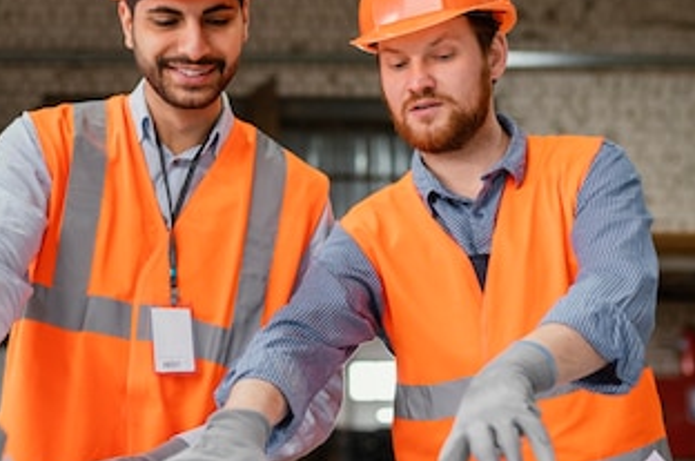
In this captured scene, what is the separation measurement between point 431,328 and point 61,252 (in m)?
0.70

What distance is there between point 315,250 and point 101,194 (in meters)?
0.44

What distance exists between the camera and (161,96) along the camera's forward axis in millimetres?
2302

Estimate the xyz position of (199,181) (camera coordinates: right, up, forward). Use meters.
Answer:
(-0.30, 0.10, 2.35)

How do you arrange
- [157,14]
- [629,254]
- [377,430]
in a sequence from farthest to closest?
[377,430]
[157,14]
[629,254]

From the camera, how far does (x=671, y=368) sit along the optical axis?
419 inches

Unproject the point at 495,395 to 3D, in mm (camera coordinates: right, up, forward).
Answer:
(182, -202, 1451)

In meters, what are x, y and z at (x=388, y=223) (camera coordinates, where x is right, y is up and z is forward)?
(0.07, 0.01, 2.15)

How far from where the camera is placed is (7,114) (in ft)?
34.5

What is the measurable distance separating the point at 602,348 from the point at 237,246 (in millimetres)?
843

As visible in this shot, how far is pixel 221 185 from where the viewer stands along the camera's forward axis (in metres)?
2.35

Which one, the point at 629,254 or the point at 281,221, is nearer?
the point at 629,254

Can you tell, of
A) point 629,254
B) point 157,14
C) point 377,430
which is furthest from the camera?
point 377,430

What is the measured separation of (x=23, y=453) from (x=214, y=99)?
758 mm

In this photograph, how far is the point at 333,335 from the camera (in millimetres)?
1927

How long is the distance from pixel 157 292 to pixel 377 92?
888 centimetres

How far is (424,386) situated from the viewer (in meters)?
2.08

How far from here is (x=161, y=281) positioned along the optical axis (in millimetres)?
2210

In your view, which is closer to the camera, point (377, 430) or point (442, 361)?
point (442, 361)

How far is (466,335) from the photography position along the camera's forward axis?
205 centimetres

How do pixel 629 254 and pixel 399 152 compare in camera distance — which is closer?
pixel 629 254

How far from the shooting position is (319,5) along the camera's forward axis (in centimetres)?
1085

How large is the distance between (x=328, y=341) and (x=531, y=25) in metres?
9.58
